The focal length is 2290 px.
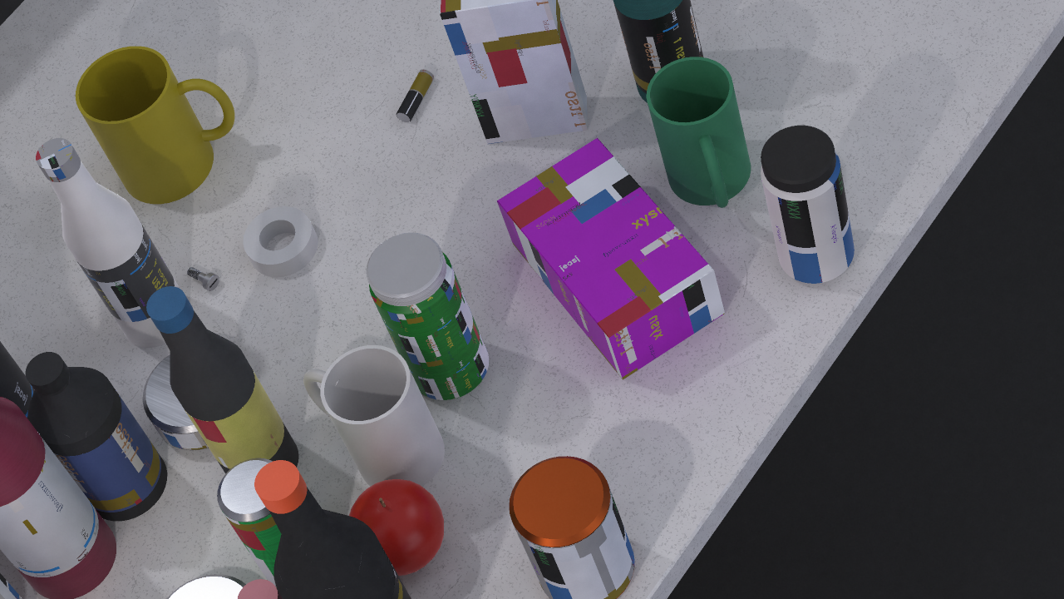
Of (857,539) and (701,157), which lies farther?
(857,539)

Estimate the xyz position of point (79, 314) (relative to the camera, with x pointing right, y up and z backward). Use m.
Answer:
(-0.389, -0.013, -1.973)

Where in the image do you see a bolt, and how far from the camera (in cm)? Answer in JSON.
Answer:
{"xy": [204, 278], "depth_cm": 194.7}

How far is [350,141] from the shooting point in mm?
2018

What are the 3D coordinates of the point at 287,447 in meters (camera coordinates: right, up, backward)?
(-0.194, -0.117, -1.816)

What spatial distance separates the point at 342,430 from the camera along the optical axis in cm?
173.8

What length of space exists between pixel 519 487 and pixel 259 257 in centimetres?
40.1

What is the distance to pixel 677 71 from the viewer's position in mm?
1857

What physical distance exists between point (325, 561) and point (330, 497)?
29.6cm

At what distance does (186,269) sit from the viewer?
1.98 meters

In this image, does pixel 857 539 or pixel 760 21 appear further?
pixel 857 539

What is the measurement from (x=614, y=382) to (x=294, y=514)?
41.0 cm

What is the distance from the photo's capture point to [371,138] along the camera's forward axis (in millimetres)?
2014

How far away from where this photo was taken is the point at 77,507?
5.773ft

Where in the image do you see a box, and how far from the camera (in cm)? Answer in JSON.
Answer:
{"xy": [612, 258], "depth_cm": 180.9}

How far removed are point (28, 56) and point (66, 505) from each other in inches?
22.93

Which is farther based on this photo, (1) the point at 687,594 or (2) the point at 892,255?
(1) the point at 687,594

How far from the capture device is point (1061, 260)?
2.74 metres

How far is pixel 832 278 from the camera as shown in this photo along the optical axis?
5.975 feet
